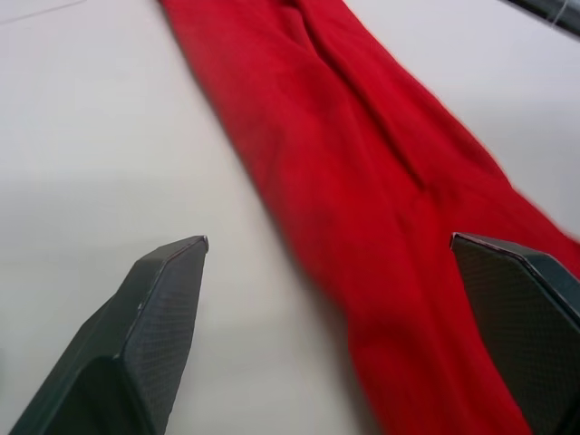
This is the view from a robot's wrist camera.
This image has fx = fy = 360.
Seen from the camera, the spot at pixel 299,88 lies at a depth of 17.9 centimetres.
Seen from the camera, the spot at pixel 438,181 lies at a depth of 16.9 centimetres.
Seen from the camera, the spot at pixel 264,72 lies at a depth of 18.6 centimetres.
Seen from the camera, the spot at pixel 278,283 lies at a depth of 12.8 centimetres.
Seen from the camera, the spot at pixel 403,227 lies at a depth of 14.1 centimetres.
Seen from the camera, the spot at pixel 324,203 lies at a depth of 13.2 centimetres.
